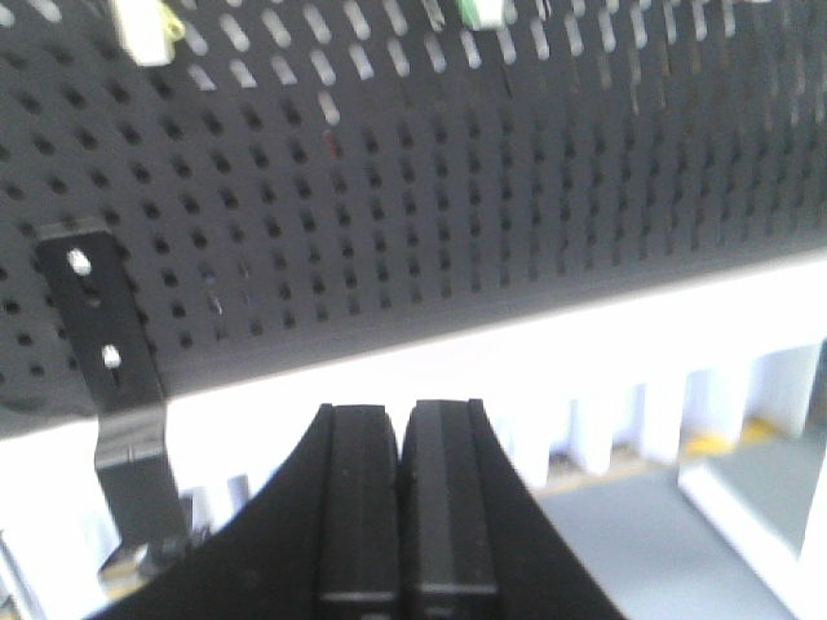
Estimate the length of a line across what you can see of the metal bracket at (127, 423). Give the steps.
Actual size: about 14.5 cm
Opposite edges: (75, 233), (159, 540)
Size in the image = sqrt((159 - 75)^2 + (540 - 233)^2) = 318 px
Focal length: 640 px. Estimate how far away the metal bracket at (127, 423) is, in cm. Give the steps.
Distance from the camera = focal length * actual size / size in the image = 640 * 14.5 / 318 = 29.2 cm
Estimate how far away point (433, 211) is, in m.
0.301
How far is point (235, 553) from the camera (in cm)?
7.1
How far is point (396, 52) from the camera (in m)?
0.267
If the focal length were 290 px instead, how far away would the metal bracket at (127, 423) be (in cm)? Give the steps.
Distance from the camera = focal length * actual size / size in the image = 290 * 14.5 / 318 = 13.2 cm
